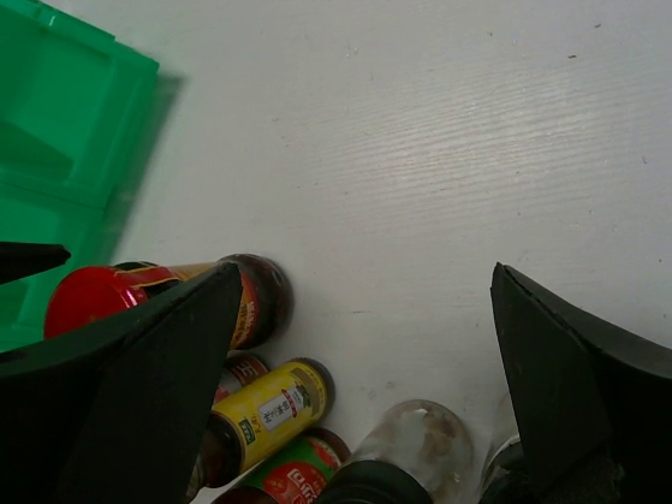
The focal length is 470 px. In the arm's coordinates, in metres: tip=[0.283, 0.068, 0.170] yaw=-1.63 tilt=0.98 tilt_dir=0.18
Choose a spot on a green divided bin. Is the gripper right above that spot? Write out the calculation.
Green divided bin: pixel (76, 89)
Spot straight below the gripper: (458, 262)
Offset right in the picture: about -0.297 m
Offset up in the picture: about 0.131 m
Picture right, in the arm's axes = (cos(yaw), sin(yaw)) = (cos(-1.63), sin(-1.63)) = (-0.059, -0.998)
Picture up, in the arm's axes = (-sin(yaw), cos(yaw)) = (0.998, -0.059)
Move = offset right * picture right + offset up * picture up = -0.297 * (-0.059, -0.998) + 0.131 * (0.998, -0.059) = (0.148, 0.289) m
Target = tip + move = (0.283, 0.068) + (0.148, 0.289) = (0.431, 0.357) m
Length of the move = sqrt(0.148^2 + 0.289^2) = 0.325 m
Lined up (within 0.02 m)? 0.325 >= 0.02, so no
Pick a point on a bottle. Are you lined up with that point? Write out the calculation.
Bottle: pixel (415, 458)
Spot straight below the gripper: (458, 262)
Offset right in the picture: about -0.007 m
Offset up in the picture: about -0.095 m
Picture right, in the arm's axes = (cos(yaw), sin(yaw)) = (cos(-1.63), sin(-1.63)) = (-0.059, -0.998)
Picture up, in the arm's axes = (-sin(yaw), cos(yaw)) = (0.998, -0.059)
Move = offset right * picture right + offset up * picture up = -0.007 * (-0.059, -0.998) + (-0.095) * (0.998, -0.059) = (-0.094, 0.013) m
Target = tip + move = (0.283, 0.068) + (-0.094, 0.013) = (0.189, 0.081) m
Length of the move = sqrt((-0.094)^2 + 0.013^2) = 0.095 m
Lined up (within 0.02 m)? 0.095 >= 0.02, so no
